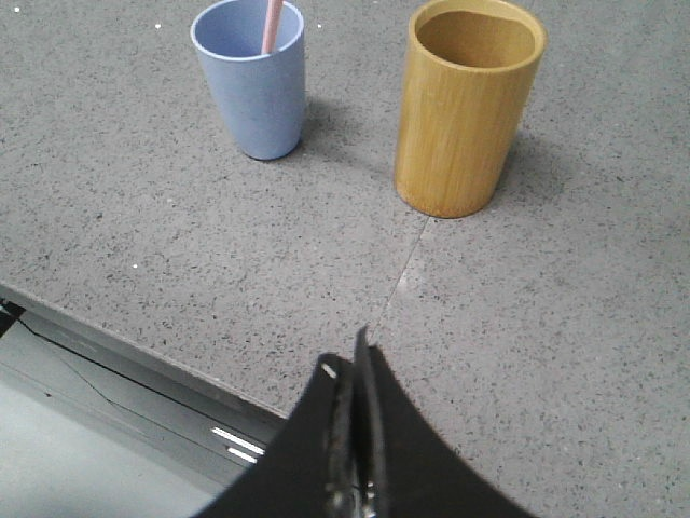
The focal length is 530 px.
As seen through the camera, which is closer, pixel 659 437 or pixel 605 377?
pixel 659 437

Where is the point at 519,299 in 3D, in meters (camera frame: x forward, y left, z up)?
(0.362, -0.121, -0.036)

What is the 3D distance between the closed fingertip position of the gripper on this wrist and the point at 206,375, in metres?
0.24

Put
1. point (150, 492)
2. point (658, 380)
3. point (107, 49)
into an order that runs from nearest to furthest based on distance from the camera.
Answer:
point (658, 380), point (107, 49), point (150, 492)

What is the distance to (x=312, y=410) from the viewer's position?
88mm

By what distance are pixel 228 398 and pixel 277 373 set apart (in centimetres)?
3.6

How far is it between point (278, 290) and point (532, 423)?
0.593 feet

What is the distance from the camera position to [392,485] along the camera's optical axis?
6.7 centimetres

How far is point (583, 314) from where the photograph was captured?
13.95 inches

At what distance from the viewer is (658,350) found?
13.32 inches

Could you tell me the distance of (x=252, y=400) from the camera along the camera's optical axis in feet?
1.06

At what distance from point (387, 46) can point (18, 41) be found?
37.8 centimetres

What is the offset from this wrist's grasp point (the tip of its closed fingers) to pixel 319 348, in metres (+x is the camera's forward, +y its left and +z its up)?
(0.227, 0.017, -0.034)

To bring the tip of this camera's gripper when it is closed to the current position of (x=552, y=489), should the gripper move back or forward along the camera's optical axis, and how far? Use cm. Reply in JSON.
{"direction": "forward", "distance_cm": 17.6}

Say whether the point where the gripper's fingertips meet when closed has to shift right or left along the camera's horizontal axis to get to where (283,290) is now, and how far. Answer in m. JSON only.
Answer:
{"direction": "left", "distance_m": 0.044}

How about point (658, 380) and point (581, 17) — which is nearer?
point (658, 380)

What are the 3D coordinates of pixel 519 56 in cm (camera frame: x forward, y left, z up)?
(34.1, -11.3, 12.1)

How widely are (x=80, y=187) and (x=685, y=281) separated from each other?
456 mm

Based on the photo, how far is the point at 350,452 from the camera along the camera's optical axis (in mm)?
94

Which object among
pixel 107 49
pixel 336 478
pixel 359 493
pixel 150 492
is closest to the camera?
pixel 336 478

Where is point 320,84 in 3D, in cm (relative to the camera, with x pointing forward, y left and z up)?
(49.9, 2.0, 15.2)

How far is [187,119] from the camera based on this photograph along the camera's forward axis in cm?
47.5

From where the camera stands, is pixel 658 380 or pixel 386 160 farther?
pixel 386 160

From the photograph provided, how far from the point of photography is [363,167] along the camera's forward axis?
43.5cm

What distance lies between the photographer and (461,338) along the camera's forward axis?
0.35 meters

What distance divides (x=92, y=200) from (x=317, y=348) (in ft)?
0.73

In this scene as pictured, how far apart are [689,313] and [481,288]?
135mm
